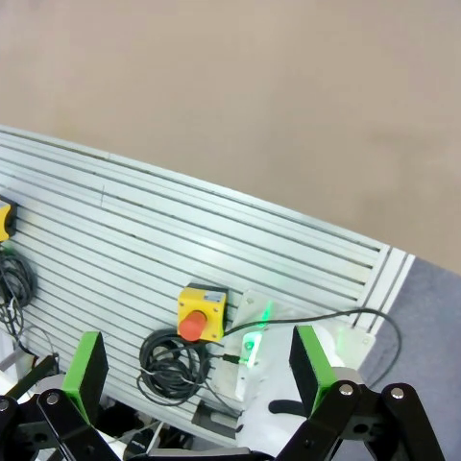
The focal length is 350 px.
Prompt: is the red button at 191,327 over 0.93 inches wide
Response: yes

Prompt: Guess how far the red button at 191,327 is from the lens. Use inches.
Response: 20

